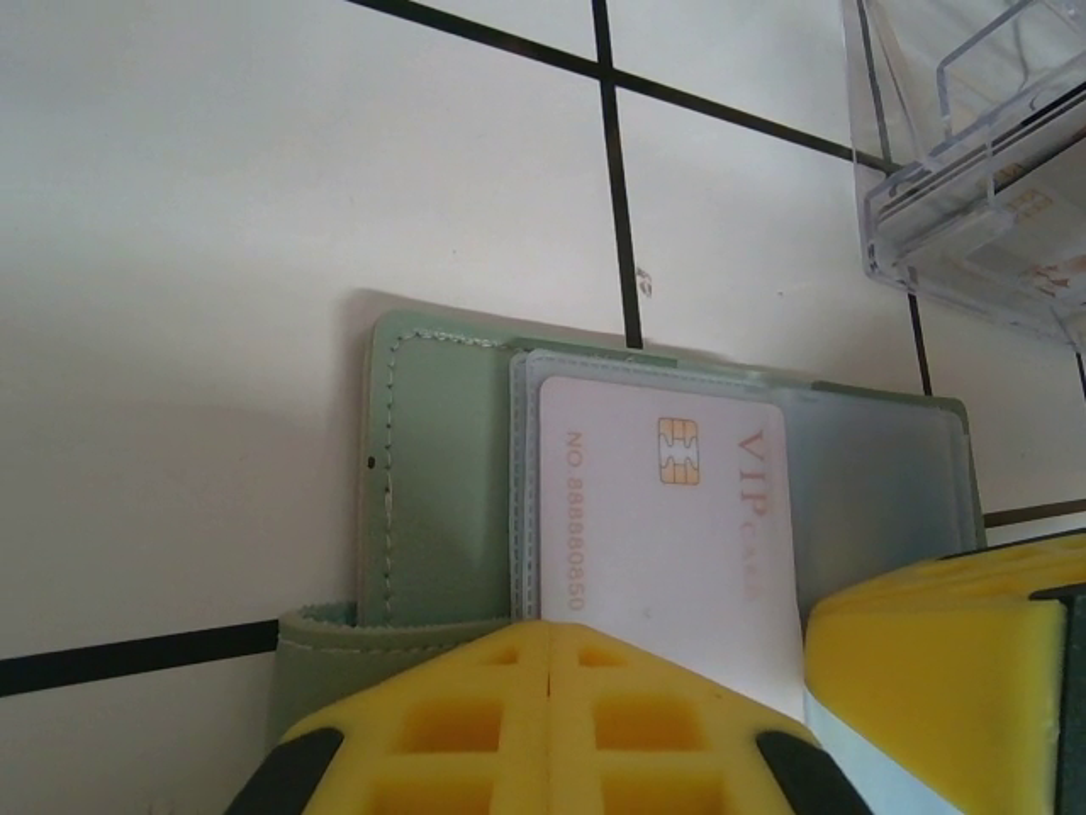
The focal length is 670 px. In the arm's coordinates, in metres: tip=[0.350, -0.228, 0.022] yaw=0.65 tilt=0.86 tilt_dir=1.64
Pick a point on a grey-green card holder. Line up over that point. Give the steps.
Grey-green card holder: pixel (443, 493)
Spot straight below the gripper: (503, 646)
Gap right in the picture ≈ -0.012 m
Gap up in the picture ≈ 0.023 m
Picture right, in the arm's axes = (cos(yaw), sin(yaw)) = (cos(0.65), sin(0.65)) = (0.796, 0.605)
Picture up, in the arm's axes = (-sin(yaw), cos(yaw)) = (-0.605, 0.796)
Move = gap right * picture right + gap up * picture up = -0.012 * (0.796, 0.605) + 0.023 * (-0.605, 0.796) = (-0.023, 0.011) m
New position = tip + move = (0.350, -0.228) + (-0.023, 0.011) = (0.327, -0.217) m
Length of the move = sqrt((-0.023)^2 + 0.011^2) = 0.025 m
Lined up before moving (within 0.02 m)? 0.025 >= 0.02, so no
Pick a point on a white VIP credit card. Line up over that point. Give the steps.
White VIP credit card: pixel (671, 528)
Spot straight below the gripper: (503, 646)
Gap right in the picture ≈ 0.025 m
Gap up in the picture ≈ 0.018 m
Picture right, in the arm's axes = (cos(yaw), sin(yaw)) = (cos(0.65), sin(0.65)) = (0.796, 0.605)
Picture up, in the arm's axes = (-sin(yaw), cos(yaw)) = (-0.605, 0.796)
Move = gap right * picture right + gap up * picture up = 0.025 * (0.796, 0.605) + 0.018 * (-0.605, 0.796) = (0.009, 0.029) m
New position = tip + move = (0.350, -0.228) + (0.009, 0.029) = (0.359, -0.199) m
Length of the move = sqrt(0.009^2 + 0.029^2) = 0.030 m
Lined up before moving (within 0.02 m)? 0.030 >= 0.02, so no
